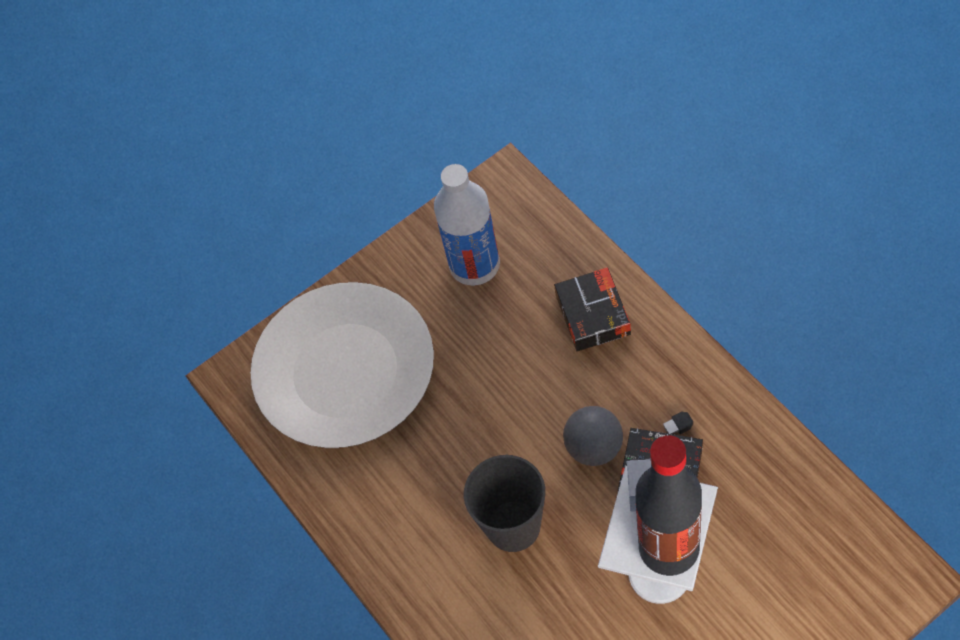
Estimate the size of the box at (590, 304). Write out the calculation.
True size ≈ 8.6 cm
Endpoints: (580, 276), (605, 342)
Apparent size = √((605 - 580)² + (342 - 276)²) = 71 px
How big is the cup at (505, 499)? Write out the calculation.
True size ≈ 10.4 cm
Endpoints: (505, 455), (505, 550)
Apparent size = 550 - 455 = 95 px
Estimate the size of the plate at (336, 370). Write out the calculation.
True size ≈ 21.6 cm
Endpoints: (278, 429), (406, 301)
Apparent size = √((406 - 278)² + (429 - 301)²) = 181 px
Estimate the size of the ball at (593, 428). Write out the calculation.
True size ≈ 6.5 cm
Endpoints: (593, 406), (593, 465)
Apparent size = 465 - 406 = 59 px
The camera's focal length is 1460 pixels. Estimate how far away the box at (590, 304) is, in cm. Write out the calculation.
Depth = focal length × true size / apparent size = 1460 × 8.6 / 71 = 176.8 cm
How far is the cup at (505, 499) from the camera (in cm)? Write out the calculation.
Depth = focal length × true size / apparent size = 1460 × 10.4 / 95 = 159.8 cm
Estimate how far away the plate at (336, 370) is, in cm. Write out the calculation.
Depth = focal length × true size / apparent size = 1460 × 21.6 / 181 = 174.2 cm
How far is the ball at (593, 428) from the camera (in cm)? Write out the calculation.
Depth = focal length × true size / apparent size = 1460 × 6.5 / 59 = 160.8 cm
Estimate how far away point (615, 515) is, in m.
1.460
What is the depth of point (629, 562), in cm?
143.5
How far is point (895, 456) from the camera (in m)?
2.398
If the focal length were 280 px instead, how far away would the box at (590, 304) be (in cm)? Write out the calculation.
Depth = focal length × true size / apparent size = 280 × 8.6 / 71 = 33.9 cm
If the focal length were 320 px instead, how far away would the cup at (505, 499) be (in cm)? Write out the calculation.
Depth = focal length × true size / apparent size = 320 × 10.4 / 95 = 35.0 cm
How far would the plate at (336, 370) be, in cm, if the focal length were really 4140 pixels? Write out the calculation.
Depth = focal length × true size / apparent size = 4140 × 21.6 / 181 = 494.1 cm
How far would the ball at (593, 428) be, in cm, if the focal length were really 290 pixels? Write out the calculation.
Depth = focal length × true size / apparent size = 290 × 6.5 / 59 = 31.9 cm
